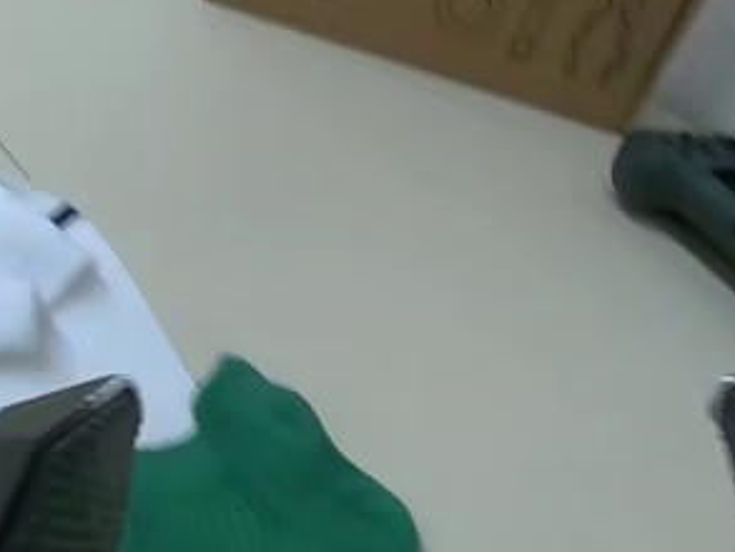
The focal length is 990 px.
How far are the spot at pixel (189, 523) and the spot at pixel (79, 257) from each other? (in cm) Tell me briefly.
Around 11.7 centimetres.
Estimate depth: the spot at pixel (247, 503). (in cm) Tell me briefly.
Roughly 28.2 centimetres.
Distance of the spot at pixel (61, 141) from the lens? (in cm) Answer in a sentence.
I'd say 41.6 centimetres.
how much behind the spot at pixel (189, 523) is the spot at pixel (79, 257)
(in cm) Tell me briefly.
Roughly 7.1 centimetres farther from the camera.
Check: the spot at pixel (141, 181) nearer than 19 centimetres to camera? Return a boolean.
false
What's the camera's distance to the spot at pixel (359, 377)? (in cm) Tell me briefly.
Maybe 35.6 centimetres.
